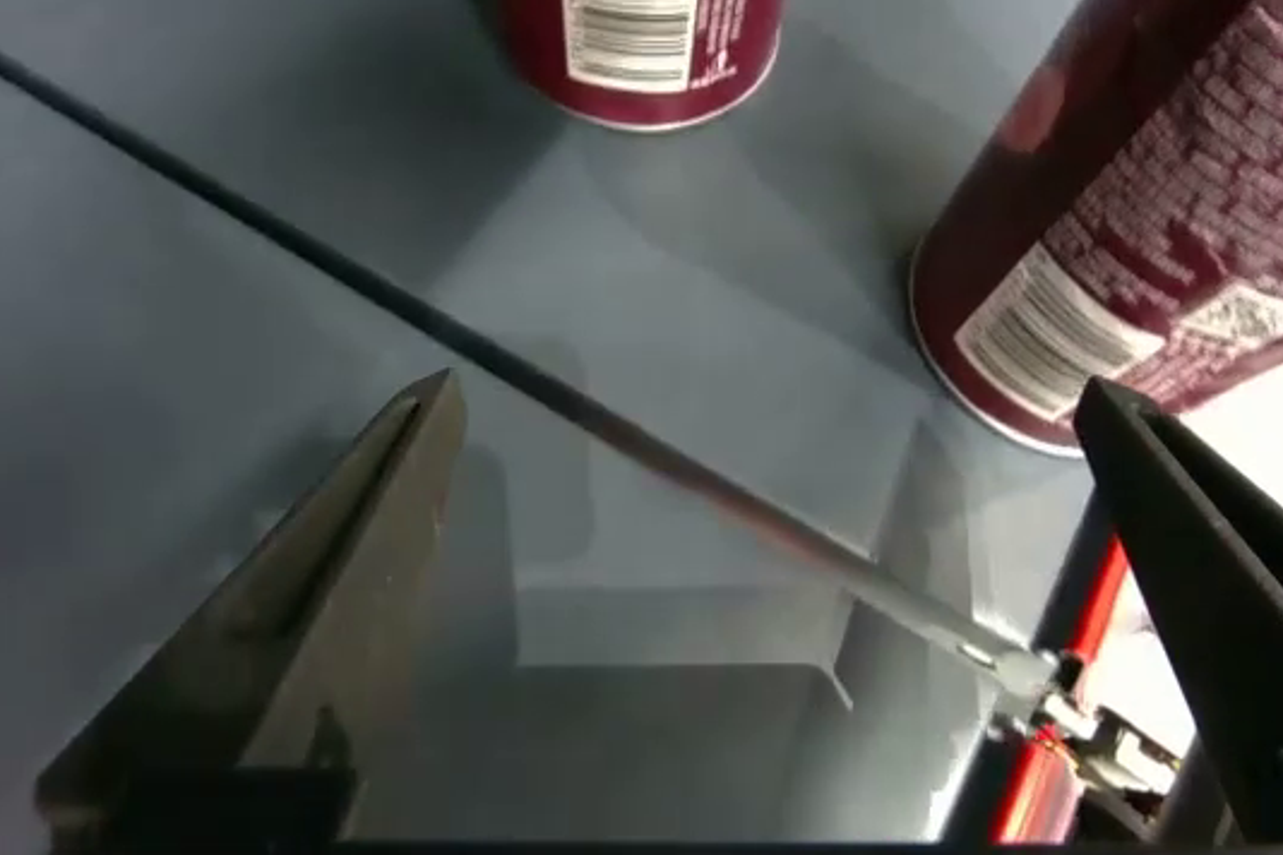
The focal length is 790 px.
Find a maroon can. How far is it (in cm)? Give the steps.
Location: (647, 58)
Edge pixels: (515, 61), (772, 61)
Size in pixels = 772 - 515 = 257 px
Real size ≈ 5.8 cm
Depth = focal length · real size / size in pixels = 790 · 5.8 / 257 = 17.8 cm
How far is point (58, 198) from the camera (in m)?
0.161
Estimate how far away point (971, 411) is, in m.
0.163
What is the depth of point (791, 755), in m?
0.138
